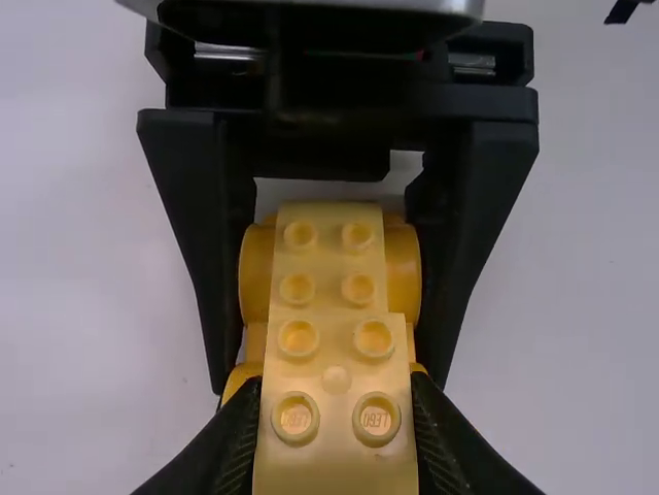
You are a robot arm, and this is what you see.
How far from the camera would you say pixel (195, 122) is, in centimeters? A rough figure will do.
About 9 cm.
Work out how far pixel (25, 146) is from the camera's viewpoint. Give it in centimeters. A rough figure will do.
Roughly 20 cm.
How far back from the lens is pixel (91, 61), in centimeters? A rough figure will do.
23 cm from the camera.
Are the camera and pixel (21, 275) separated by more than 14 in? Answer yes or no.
No.
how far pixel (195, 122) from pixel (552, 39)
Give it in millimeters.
I get 221 mm.
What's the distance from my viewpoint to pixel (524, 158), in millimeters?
The camera is 99 mm from pixel (524, 158).
